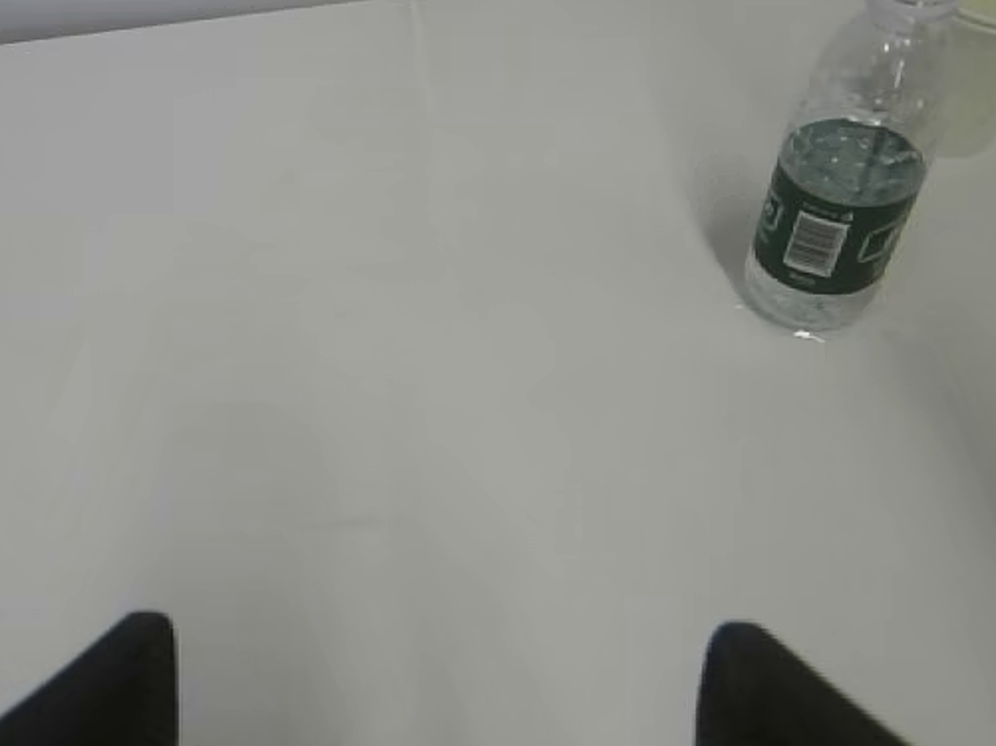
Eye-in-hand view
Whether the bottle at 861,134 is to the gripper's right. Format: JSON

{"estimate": true}

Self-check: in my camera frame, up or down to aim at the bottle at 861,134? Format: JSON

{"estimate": "up"}

